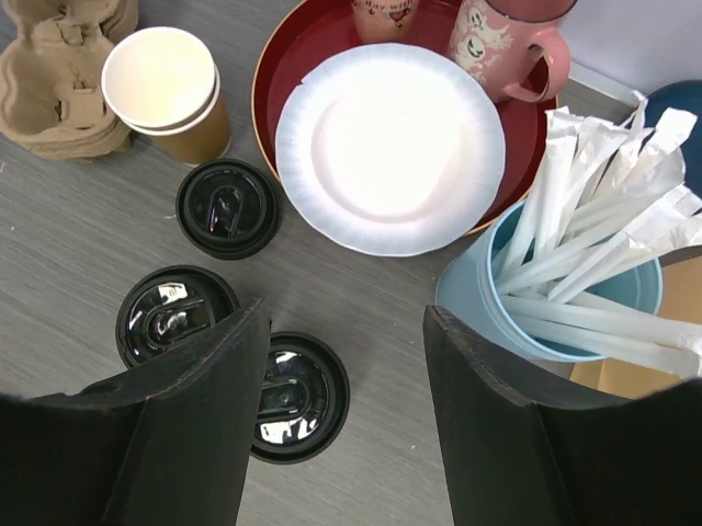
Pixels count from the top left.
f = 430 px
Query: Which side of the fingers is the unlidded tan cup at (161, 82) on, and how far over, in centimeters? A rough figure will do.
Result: Left: 15 cm.
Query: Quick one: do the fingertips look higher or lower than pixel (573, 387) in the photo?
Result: Higher.
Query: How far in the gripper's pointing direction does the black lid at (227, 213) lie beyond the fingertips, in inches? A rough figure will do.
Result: 8 in.
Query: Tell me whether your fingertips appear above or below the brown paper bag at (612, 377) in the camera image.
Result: Above.
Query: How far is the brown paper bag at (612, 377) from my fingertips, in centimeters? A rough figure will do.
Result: 28 cm.
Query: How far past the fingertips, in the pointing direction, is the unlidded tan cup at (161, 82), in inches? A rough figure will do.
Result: 9 in.
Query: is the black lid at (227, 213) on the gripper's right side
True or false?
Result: False.
